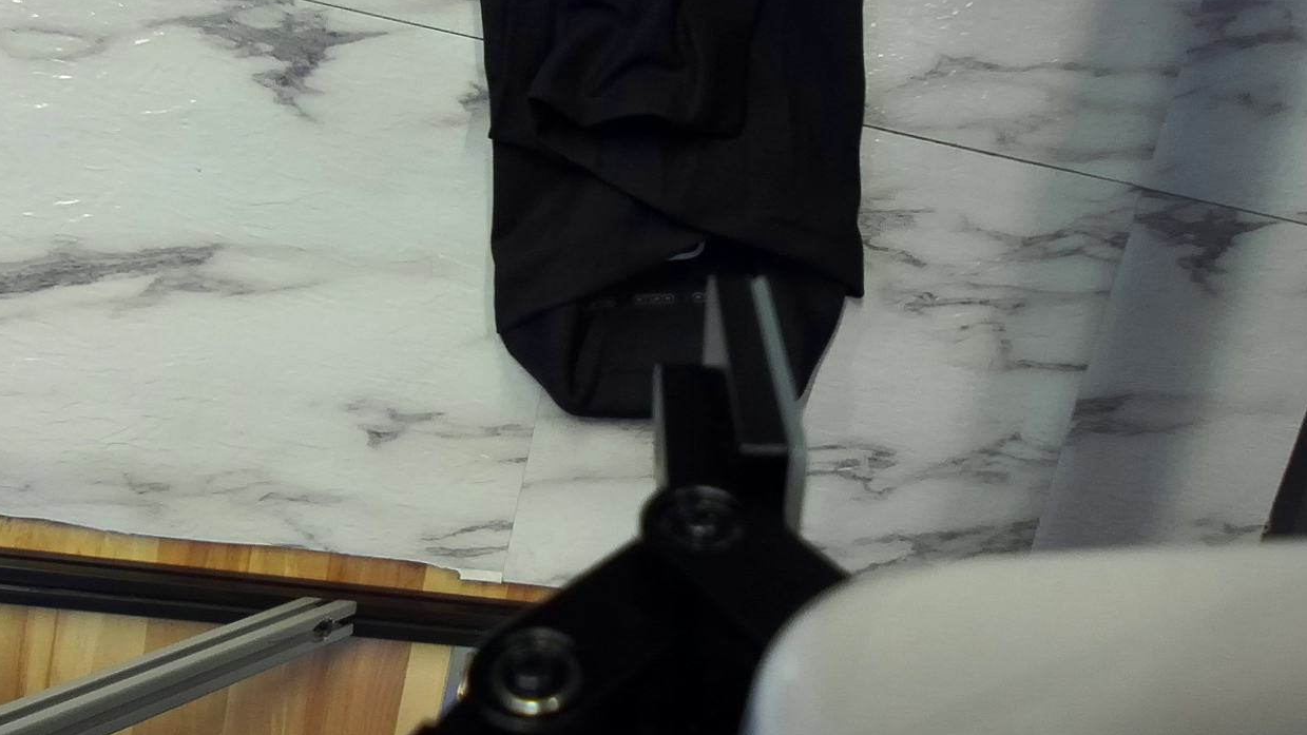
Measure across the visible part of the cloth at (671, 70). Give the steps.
Actual size ~ 18.6 cm
Endpoints: (487, 70), (862, 70)
Apparent size = 862 - 487 = 375 px
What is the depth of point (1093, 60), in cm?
59.1
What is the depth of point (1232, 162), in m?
0.620
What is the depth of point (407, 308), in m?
0.554
